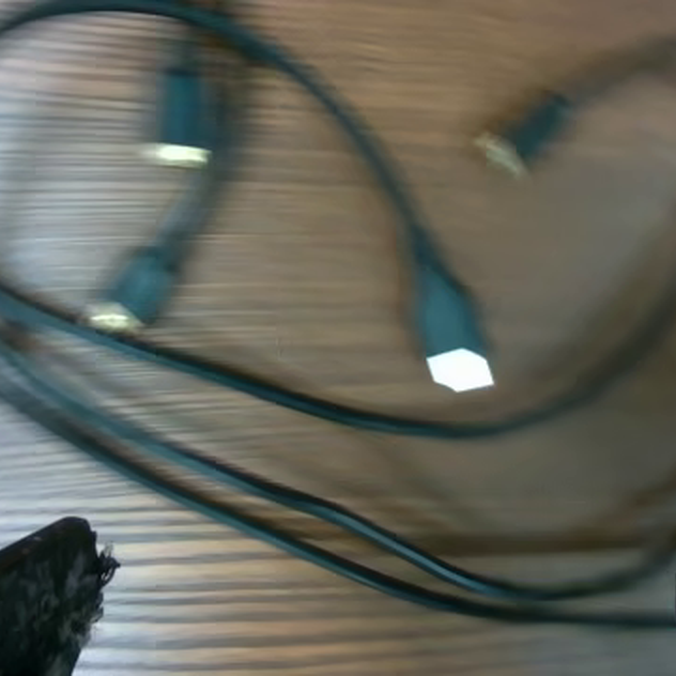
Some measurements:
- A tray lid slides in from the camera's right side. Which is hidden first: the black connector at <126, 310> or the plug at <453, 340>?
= the plug
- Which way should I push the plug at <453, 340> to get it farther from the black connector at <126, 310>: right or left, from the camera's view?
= right
